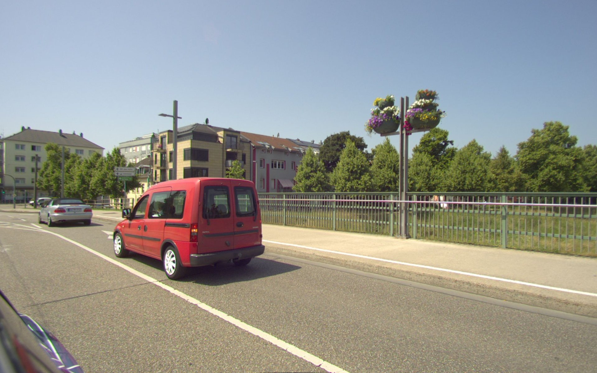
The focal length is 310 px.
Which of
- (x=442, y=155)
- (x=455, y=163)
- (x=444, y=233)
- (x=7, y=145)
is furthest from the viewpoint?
(x=7, y=145)

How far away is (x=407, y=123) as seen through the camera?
8853mm

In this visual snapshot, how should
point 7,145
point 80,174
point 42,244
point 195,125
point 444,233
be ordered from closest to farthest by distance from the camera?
point 444,233
point 42,244
point 80,174
point 195,125
point 7,145

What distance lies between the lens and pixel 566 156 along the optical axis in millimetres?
52052

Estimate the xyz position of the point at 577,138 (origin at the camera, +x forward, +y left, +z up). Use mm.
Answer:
(57391, -52503, 8518)

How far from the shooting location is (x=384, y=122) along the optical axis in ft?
29.6

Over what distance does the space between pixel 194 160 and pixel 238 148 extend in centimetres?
797

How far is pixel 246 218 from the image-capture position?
4870 millimetres

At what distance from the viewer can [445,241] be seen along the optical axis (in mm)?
8337

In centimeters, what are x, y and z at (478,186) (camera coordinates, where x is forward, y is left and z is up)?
(4374, -2598, -13)

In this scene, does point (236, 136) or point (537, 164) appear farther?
point (537, 164)

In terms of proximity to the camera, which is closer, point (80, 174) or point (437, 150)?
point (80, 174)

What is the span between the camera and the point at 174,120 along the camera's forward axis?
19278 mm

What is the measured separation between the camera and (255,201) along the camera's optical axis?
6095 mm

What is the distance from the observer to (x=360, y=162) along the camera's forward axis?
1359 inches

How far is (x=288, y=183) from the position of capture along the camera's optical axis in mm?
57082

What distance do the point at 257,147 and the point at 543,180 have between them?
48.6 metres

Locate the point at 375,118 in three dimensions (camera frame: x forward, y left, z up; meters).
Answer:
(9.07, -2.40, 1.91)

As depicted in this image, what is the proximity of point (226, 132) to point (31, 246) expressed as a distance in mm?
40816

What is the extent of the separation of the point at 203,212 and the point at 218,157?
43.4 m

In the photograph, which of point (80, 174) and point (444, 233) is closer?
point (444, 233)

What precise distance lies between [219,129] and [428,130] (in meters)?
49.1

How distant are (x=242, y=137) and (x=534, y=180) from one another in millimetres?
50880
